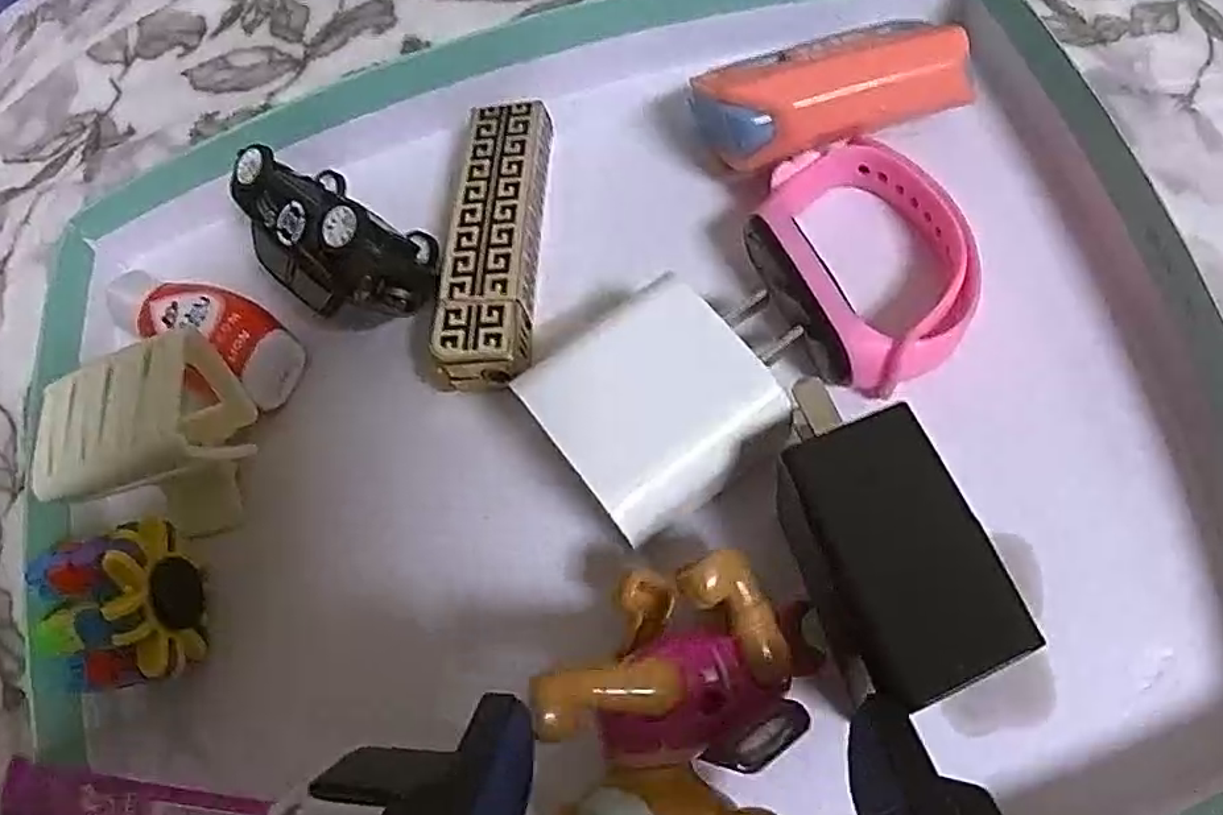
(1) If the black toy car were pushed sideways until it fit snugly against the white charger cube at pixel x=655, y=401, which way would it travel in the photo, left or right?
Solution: right
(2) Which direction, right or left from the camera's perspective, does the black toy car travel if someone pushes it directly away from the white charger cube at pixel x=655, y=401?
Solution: left
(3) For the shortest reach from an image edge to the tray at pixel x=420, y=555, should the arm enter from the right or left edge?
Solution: left
